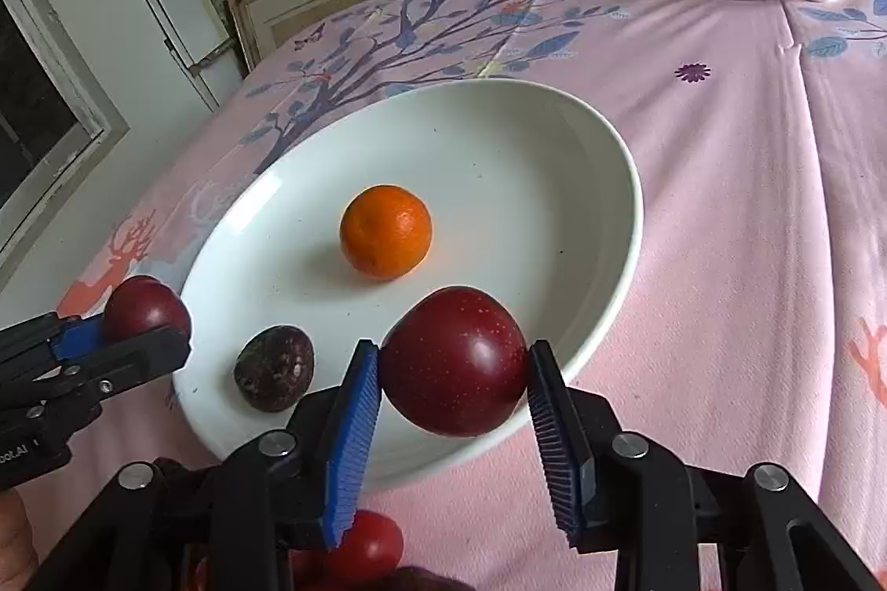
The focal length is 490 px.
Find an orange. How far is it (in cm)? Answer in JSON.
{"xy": [384, 230], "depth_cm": 22.4}
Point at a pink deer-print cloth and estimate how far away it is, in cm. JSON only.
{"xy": [855, 297], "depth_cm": 14.6}
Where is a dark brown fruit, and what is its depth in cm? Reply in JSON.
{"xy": [275, 364], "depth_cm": 19.9}
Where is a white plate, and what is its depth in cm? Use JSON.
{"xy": [523, 176], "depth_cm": 26.2}
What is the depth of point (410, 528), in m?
0.157
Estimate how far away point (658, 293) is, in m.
0.192
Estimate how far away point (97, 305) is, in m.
0.356
